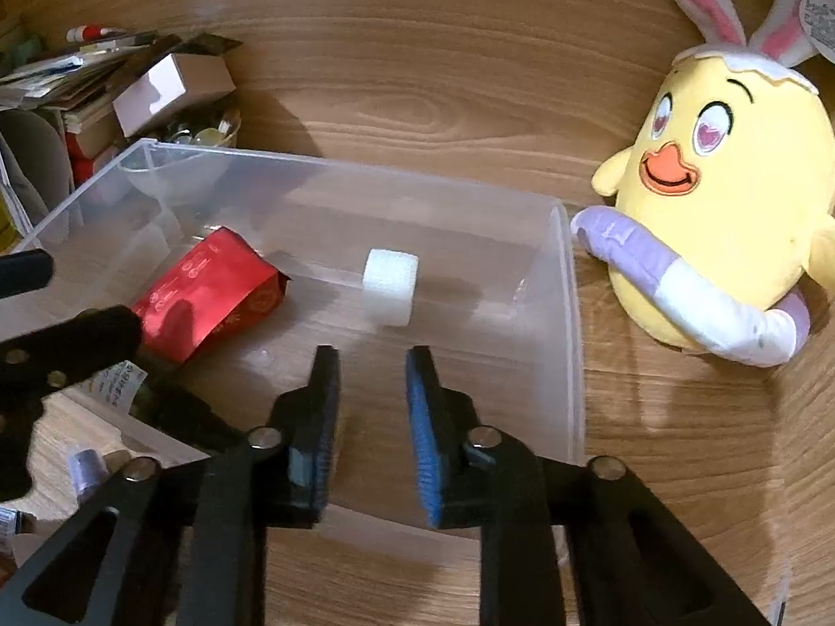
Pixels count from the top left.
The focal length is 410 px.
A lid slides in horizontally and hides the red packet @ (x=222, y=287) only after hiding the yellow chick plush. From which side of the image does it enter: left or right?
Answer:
right
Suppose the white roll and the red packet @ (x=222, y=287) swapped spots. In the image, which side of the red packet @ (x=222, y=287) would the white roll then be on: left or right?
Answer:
left
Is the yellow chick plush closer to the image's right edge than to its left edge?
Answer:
yes
